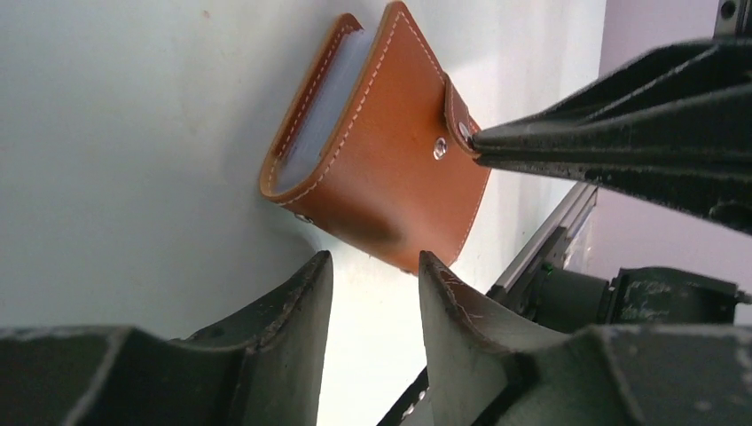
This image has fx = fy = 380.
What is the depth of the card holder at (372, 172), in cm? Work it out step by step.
True size ≈ 7.2 cm
Opposite edges: (343, 240), (436, 60)
Size in the image = √((436 − 343)² + (240 − 60)²) = 203 px
Depth = focal length × true size ÷ size in the image = 380 × 7.2 ÷ 203 = 13.5 cm
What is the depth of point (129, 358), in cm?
3.3
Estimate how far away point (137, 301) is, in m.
0.100
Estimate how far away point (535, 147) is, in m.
0.130
